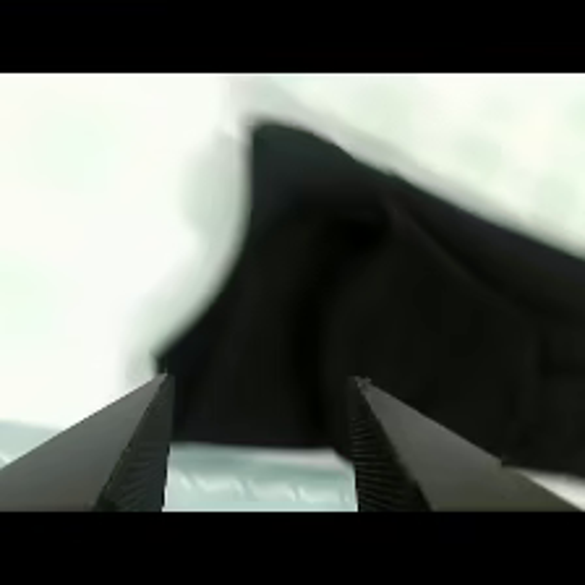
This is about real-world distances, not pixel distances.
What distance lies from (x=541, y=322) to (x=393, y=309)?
0.125m

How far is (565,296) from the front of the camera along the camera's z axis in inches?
16.73

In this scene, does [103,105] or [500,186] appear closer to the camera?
[103,105]

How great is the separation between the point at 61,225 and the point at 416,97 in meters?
0.200

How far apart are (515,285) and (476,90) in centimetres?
12.5

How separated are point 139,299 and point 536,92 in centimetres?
26.9

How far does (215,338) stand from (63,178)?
0.107 m

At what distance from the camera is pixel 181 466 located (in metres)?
0.339

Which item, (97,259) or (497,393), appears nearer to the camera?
(97,259)

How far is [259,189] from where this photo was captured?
0.313 m

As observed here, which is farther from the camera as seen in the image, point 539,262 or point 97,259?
point 539,262

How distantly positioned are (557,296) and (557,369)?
0.054 meters

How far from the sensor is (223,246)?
1.029 ft

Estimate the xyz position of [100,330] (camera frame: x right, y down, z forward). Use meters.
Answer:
(-0.083, 0.013, 0.303)

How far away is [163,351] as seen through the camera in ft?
1.032

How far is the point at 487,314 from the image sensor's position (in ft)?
1.300

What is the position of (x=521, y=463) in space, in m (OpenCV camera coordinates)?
(0.174, 0.113, 0.440)

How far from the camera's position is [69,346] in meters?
0.298

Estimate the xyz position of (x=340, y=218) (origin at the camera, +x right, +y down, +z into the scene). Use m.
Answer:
(0.036, -0.045, 0.335)

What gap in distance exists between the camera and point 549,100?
0.388 metres

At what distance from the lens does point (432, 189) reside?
0.359 metres
